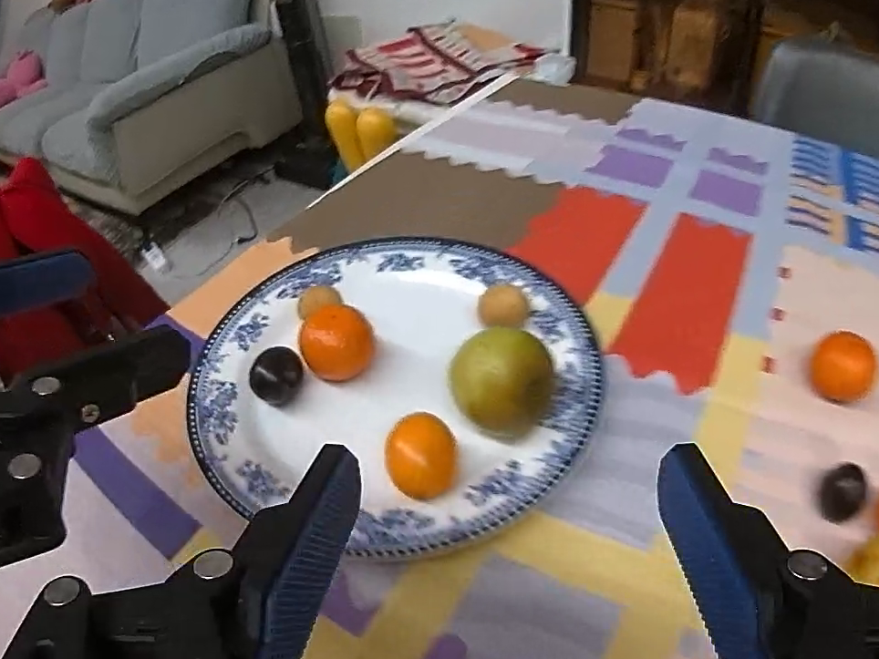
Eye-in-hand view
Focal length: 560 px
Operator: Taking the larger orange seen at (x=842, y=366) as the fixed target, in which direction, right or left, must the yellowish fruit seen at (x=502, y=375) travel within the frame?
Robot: right
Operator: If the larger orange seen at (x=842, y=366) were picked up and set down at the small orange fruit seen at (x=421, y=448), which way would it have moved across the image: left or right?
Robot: left
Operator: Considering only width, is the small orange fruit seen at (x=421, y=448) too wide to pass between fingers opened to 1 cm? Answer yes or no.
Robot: yes
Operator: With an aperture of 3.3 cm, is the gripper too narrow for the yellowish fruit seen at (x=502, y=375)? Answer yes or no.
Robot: yes
